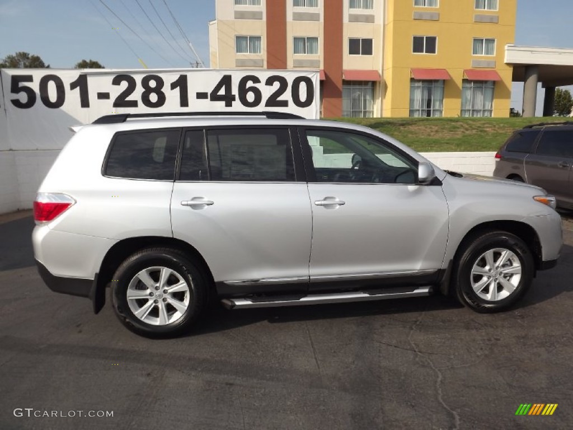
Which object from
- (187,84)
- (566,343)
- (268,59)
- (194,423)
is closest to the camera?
(194,423)

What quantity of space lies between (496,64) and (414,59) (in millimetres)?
6815

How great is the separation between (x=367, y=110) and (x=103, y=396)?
35.4 m

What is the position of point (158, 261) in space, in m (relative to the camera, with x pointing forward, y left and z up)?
(3.69, 1.04, -0.38)

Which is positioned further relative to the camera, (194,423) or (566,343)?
(566,343)

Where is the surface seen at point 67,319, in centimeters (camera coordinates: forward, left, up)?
(430, 208, -99)

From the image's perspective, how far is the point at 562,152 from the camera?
25.8 ft

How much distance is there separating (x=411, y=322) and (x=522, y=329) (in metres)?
0.93

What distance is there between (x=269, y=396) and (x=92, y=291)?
1700 millimetres

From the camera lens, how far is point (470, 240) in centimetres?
415

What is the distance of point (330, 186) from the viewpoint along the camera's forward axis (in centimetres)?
387

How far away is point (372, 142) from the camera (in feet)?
13.5

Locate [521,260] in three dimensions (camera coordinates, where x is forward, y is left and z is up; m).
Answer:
(4.21, -2.18, -0.42)

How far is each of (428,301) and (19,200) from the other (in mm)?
9283

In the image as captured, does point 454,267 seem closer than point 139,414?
No

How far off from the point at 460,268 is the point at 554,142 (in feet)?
17.6

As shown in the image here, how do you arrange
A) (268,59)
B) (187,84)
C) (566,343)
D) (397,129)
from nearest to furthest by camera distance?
(566,343)
(187,84)
(397,129)
(268,59)

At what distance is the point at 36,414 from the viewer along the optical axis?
283cm

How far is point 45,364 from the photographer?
344cm

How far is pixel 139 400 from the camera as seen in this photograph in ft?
9.75

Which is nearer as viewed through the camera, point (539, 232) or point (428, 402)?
point (428, 402)

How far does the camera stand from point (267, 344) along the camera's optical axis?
373cm

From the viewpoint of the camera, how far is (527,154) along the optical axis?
8.45m
